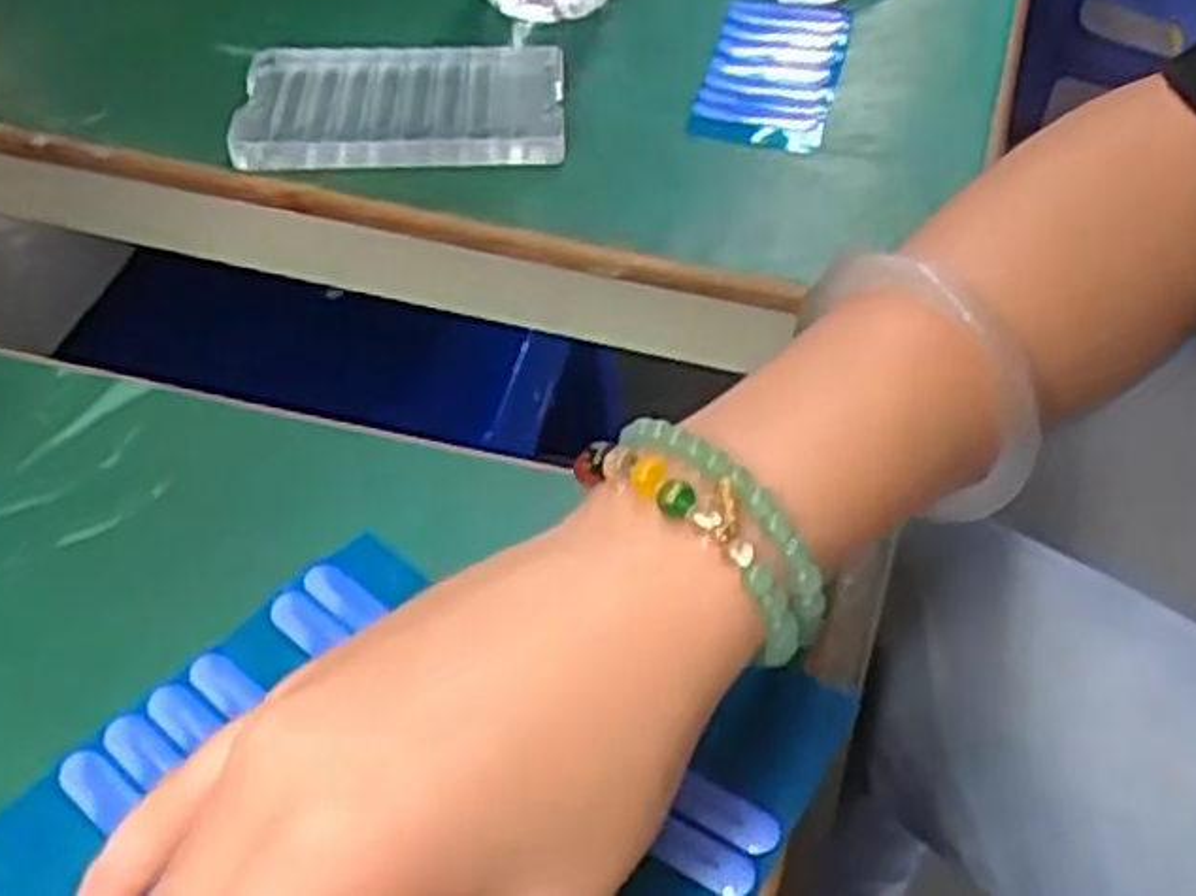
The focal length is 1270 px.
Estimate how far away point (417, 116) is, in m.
0.49
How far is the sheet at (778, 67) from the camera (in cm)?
54.2
